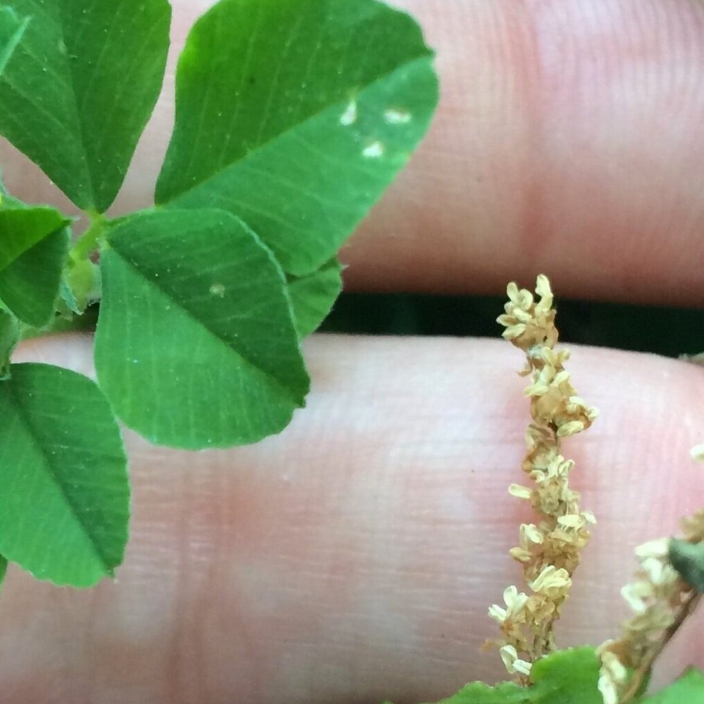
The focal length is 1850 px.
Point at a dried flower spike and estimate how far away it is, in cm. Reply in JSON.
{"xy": [545, 485], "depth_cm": 9.9}
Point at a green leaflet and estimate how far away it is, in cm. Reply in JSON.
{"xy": [67, 26], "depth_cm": 8.5}
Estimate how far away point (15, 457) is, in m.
0.086
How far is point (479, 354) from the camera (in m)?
0.110
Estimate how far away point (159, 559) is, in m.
0.108
